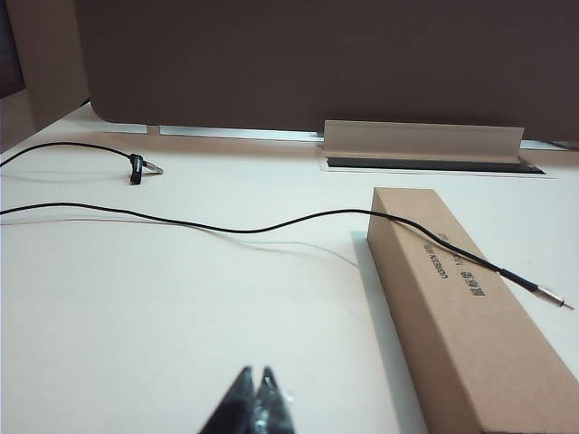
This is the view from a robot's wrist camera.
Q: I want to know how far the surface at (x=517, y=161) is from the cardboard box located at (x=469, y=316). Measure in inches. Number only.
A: 23.9
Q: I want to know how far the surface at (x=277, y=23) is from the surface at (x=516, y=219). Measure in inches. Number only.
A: 19.1
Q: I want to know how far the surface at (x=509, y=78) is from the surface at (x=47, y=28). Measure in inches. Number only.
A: 49.5
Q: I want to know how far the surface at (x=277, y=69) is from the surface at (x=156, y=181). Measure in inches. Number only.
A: 12.0
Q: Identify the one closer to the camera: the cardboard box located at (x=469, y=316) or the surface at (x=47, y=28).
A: cardboard box located at (x=469, y=316)
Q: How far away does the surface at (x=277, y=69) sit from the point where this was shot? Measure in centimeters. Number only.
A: 73.5
